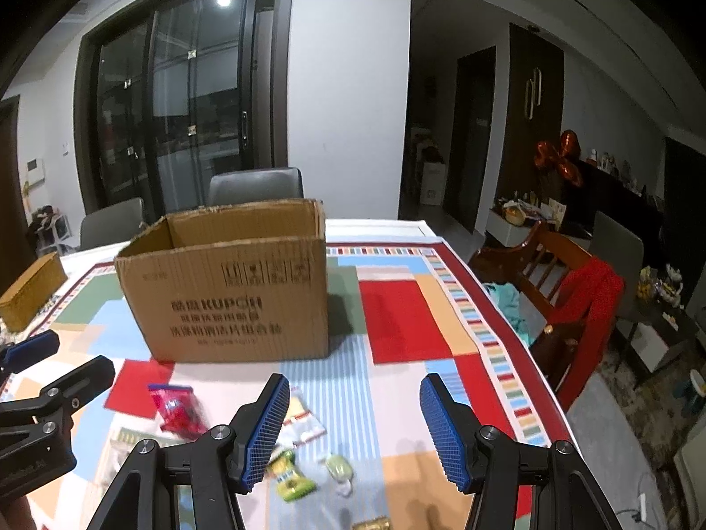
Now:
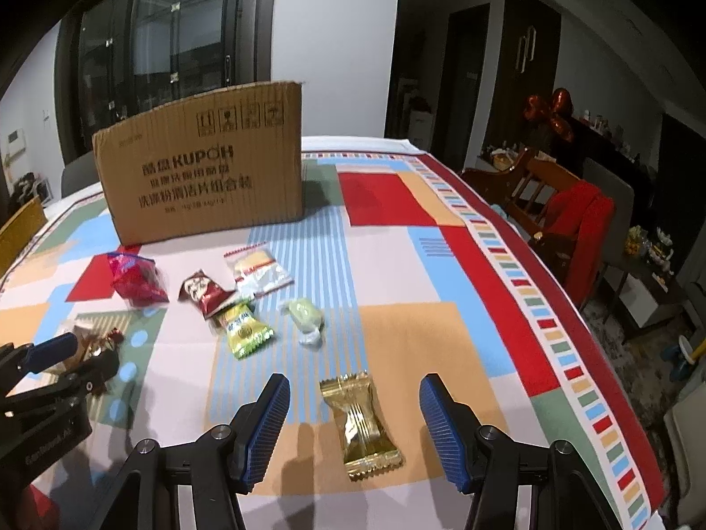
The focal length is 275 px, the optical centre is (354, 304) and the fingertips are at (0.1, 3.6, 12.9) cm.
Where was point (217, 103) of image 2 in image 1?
[242, 256]
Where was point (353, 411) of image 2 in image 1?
out of view
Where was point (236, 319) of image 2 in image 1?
[283, 474]
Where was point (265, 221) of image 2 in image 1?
[294, 356]
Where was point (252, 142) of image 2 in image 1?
[279, 296]
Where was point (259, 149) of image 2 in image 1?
[287, 302]
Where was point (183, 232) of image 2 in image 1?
[216, 360]
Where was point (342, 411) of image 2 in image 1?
out of view
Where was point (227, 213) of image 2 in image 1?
[259, 349]
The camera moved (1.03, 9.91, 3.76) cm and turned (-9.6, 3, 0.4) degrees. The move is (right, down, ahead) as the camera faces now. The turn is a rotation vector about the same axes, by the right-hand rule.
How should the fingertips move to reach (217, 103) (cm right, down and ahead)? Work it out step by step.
Match in image 1: (242, 256)
Lens distortion: too large to triangulate
Estimated depth ≈ 17.0 cm
Right of the camera ≈ -12.0 cm
Down from the camera ≈ -17.7 cm
Offset = (right, down, depth) − fingertips = (-12.0, -17.7, 17.0) − (0.1, 3.6, 12.9) = (-12.1, -21.3, 4.1) cm
Would closing now pinch that exact spot? no
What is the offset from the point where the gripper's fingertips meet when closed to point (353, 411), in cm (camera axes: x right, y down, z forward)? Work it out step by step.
Match in image 1: out of view, so can't triangulate
Estimated depth ≈ 14.2 cm
Right of the camera ≈ -0.1 cm
Down from the camera ≈ 5.8 cm
Offset = (right, down, depth) − fingertips = (-0.1, 5.8, 14.2) − (0.1, 3.6, 12.9) = (-0.2, 2.2, 1.3) cm
Would closing now pinch that exact spot? no
